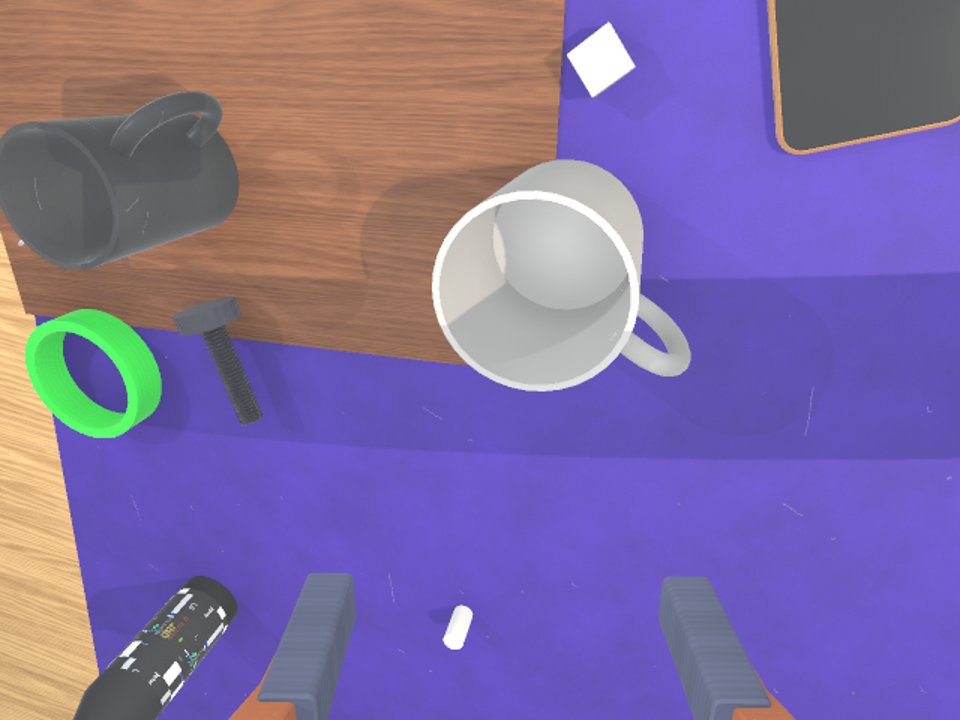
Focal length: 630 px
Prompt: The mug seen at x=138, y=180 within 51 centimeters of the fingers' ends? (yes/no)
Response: Yes.

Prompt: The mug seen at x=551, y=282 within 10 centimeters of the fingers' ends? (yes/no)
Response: No.

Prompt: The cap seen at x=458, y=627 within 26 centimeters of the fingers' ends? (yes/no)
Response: No.

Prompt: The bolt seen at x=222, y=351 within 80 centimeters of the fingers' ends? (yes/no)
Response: Yes.

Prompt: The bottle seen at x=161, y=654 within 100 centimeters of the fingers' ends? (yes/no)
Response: Yes.

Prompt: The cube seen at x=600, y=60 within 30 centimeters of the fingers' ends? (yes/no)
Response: Yes.

